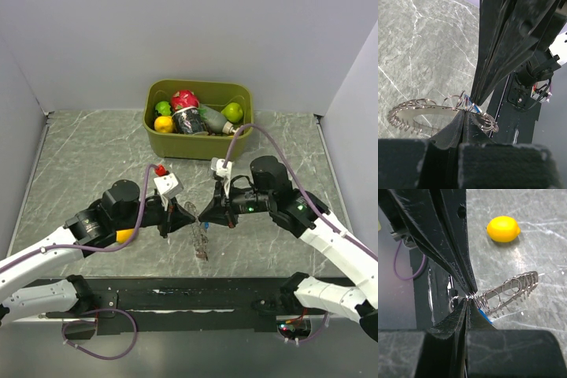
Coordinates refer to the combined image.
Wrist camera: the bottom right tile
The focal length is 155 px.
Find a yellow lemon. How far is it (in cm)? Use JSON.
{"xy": [502, 228], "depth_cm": 39.5}
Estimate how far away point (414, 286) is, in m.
0.475
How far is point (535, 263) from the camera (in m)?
0.406
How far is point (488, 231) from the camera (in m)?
0.423
